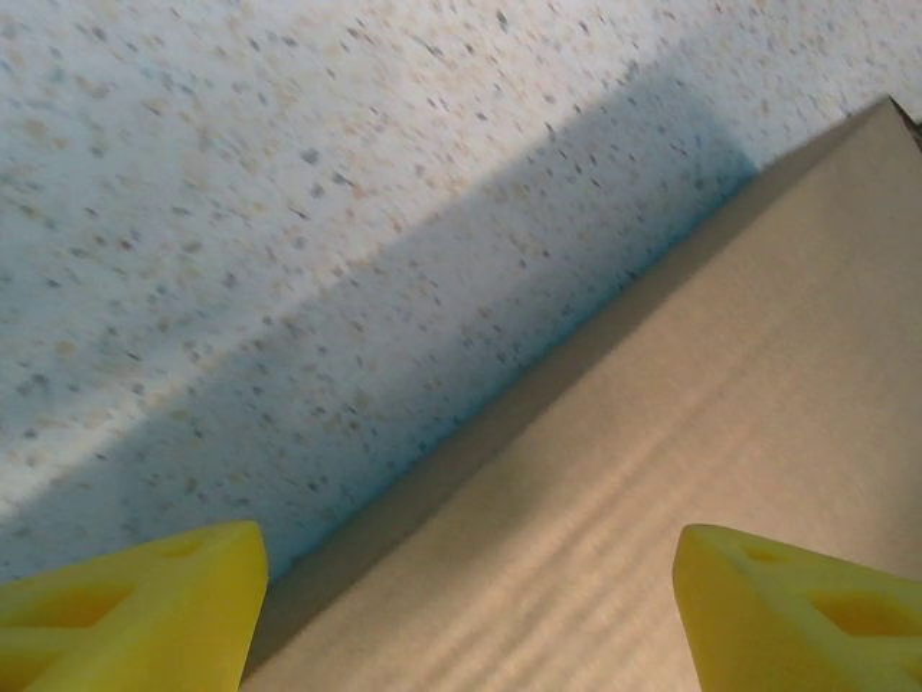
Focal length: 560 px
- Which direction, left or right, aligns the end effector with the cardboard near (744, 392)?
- Right.
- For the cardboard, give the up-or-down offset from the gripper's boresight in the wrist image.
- 0.5 cm up.
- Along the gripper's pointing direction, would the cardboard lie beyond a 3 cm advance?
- Yes.
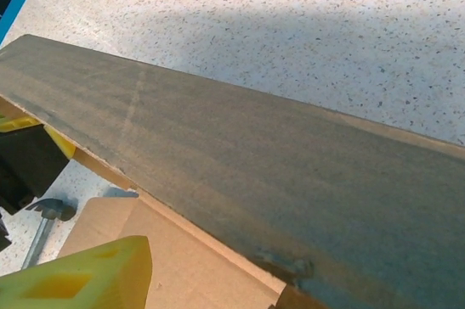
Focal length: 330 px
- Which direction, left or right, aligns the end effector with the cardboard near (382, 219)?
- Right.
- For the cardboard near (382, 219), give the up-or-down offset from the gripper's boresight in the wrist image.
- 2.2 cm up.
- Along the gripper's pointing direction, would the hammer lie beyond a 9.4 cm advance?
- Yes.
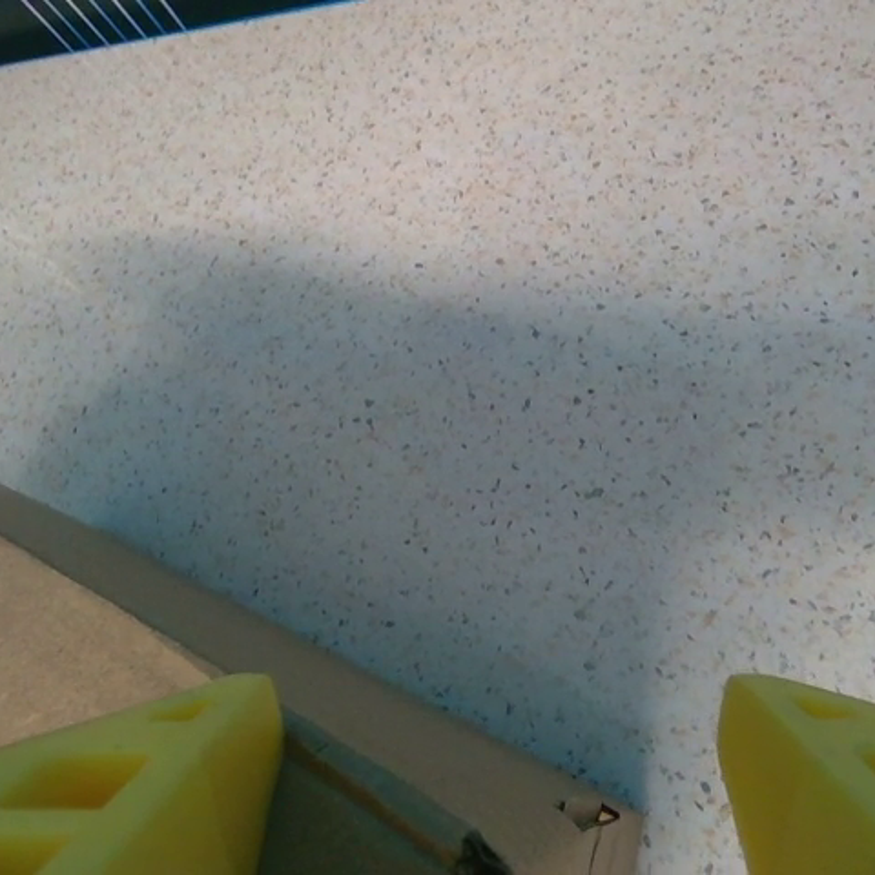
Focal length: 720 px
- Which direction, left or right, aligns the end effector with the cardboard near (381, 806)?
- Left.
